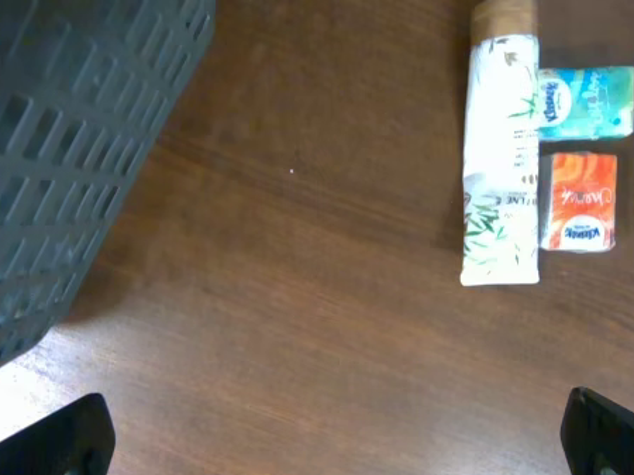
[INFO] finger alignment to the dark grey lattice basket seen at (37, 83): Left: 13.3 centimeters; up: 5.2 centimeters.
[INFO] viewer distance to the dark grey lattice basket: 19.9 centimeters.
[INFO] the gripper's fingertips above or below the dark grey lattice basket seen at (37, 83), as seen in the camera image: Below.
